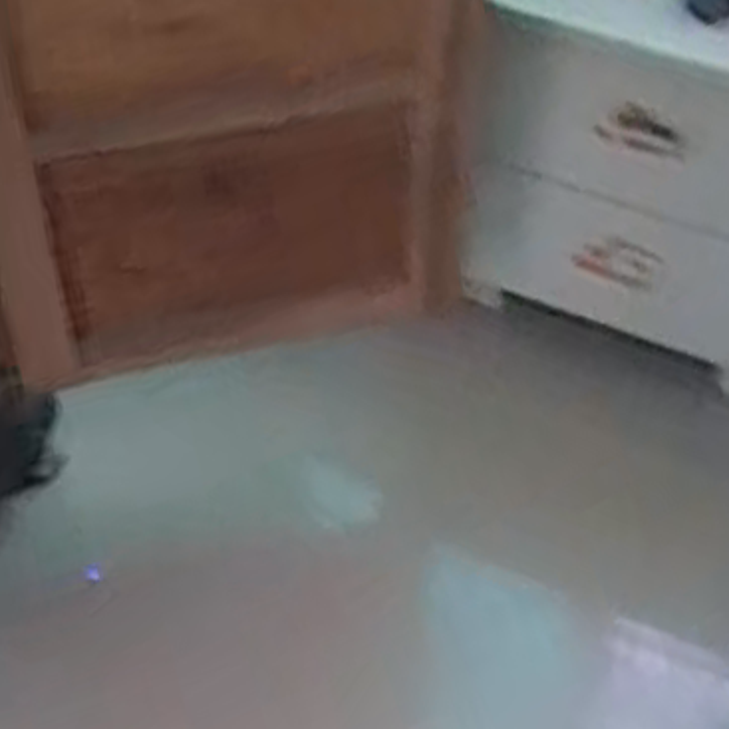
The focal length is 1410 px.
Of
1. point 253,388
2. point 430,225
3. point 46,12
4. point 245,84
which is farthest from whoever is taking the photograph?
point 253,388

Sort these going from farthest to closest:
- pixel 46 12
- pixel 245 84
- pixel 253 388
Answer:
pixel 253 388 > pixel 245 84 > pixel 46 12

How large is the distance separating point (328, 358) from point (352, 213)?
0.35m

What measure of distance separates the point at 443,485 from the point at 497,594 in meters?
0.18

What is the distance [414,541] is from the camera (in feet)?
5.97

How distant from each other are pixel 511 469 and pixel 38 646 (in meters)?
0.62

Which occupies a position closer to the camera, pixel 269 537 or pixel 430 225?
pixel 430 225

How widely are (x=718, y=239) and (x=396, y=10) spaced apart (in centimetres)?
51.6

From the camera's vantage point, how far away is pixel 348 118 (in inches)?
50.05

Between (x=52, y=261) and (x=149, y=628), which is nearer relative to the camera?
(x=52, y=261)

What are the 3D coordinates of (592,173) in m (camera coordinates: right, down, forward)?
(0.252, -0.211, 1.556)

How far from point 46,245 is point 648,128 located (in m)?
0.64

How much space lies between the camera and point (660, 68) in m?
1.43

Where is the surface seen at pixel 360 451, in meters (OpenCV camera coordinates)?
(-0.005, 0.109, 1.756)

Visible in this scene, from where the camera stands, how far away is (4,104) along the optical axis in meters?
1.17

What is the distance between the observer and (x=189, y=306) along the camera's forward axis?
136.2 cm

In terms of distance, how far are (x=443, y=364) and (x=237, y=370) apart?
0.835ft

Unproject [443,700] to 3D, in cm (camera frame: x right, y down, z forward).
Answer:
(10.6, 44.7, 187.2)

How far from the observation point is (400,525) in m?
1.81

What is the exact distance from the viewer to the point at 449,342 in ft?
5.55

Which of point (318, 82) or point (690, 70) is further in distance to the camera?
point (690, 70)

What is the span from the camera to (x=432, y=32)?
3.970ft

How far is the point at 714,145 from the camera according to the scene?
148.0 cm
